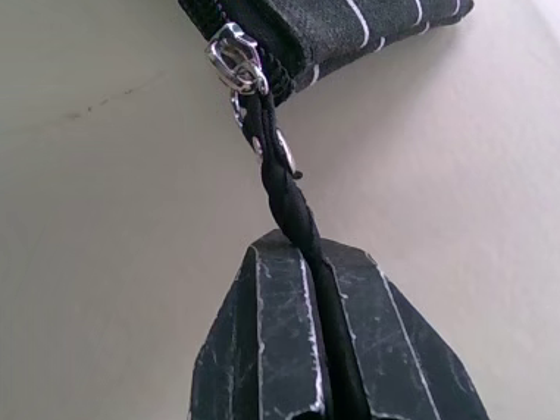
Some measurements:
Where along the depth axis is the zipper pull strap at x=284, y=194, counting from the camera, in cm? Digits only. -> 8.9
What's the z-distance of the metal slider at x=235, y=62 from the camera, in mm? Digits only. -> 100
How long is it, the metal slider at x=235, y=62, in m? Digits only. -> 0.013
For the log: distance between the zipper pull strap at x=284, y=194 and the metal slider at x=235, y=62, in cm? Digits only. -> 2.6
